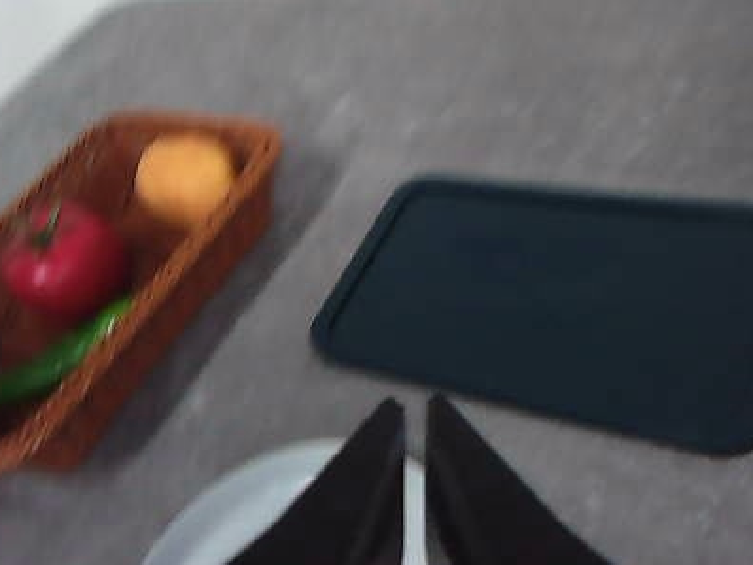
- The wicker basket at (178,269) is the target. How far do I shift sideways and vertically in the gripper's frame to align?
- left: 5.6 inches, down: 5.7 inches
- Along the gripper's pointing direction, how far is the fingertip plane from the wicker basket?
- approximately 14.7 inches
